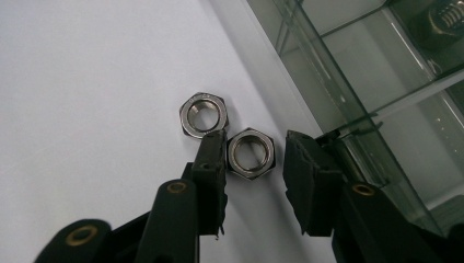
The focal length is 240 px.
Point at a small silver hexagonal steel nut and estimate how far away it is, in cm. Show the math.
Position in the image: (204, 101)
Edges: (181, 123), (224, 104)
Apparent size = √((224 − 181)² + (123 − 104)²) = 47 px
Physical size ≈ 2.1 cm
Depth = focal length × physical size / apparent size = 240 × 2.1 / 47 = 10.7 cm
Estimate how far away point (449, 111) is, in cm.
11.2
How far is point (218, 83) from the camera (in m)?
0.118
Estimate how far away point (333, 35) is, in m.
0.120
